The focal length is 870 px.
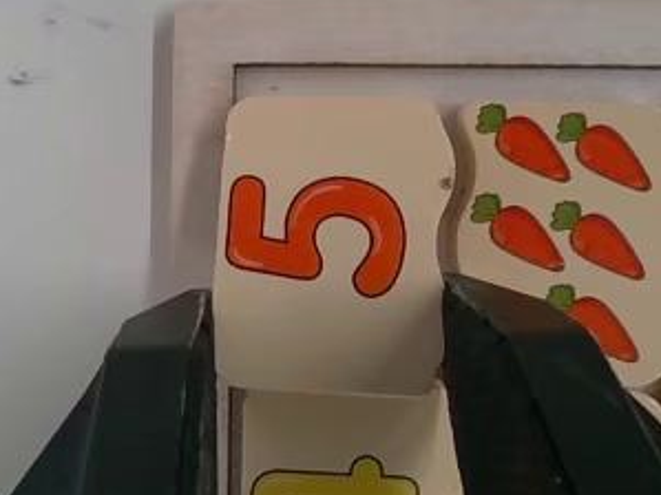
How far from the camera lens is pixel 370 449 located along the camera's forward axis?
0.114 meters

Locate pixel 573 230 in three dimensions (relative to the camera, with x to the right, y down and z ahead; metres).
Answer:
(0.030, -0.002, 0.113)

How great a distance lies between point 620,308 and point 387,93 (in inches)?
1.57

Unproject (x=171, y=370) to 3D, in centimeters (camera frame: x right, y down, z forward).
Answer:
(-1.4, 1.1, 7.6)

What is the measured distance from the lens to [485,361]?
88 millimetres

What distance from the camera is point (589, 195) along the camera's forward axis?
11.2cm

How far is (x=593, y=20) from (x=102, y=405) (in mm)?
79

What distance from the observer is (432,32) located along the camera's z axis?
0.113 metres

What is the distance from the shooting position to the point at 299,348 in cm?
10.2

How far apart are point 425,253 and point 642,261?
0.098ft

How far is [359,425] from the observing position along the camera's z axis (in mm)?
114

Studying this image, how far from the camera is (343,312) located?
10.2 cm

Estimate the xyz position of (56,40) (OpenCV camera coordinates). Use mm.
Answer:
(-37, -28, 113)

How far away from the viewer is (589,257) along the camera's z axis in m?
0.113

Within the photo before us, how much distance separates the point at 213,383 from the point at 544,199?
4.9cm

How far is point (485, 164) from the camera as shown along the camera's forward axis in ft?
0.368

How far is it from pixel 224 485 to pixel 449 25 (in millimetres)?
67

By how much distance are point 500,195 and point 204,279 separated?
0.039 metres
